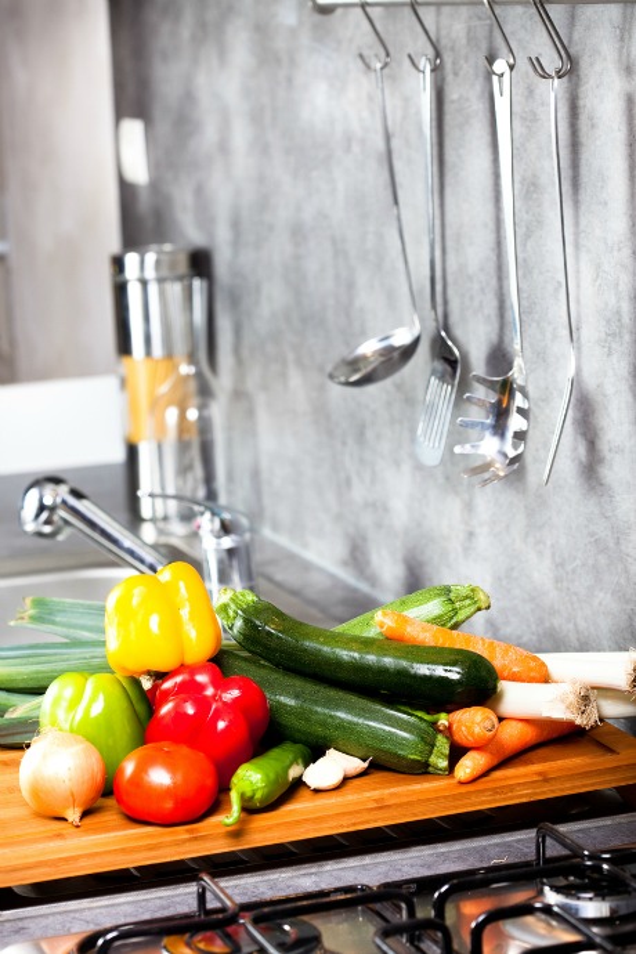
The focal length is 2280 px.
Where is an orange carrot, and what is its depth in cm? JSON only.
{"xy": [459, 639], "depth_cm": 174.6}
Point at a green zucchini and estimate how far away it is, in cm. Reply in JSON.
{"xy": [357, 657], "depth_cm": 169.0}
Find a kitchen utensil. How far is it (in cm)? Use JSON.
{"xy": [513, 383], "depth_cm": 180.9}
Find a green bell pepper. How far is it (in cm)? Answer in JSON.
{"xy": [98, 714], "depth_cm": 166.4}
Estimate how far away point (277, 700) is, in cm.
170.2
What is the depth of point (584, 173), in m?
1.778
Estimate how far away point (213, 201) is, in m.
2.691
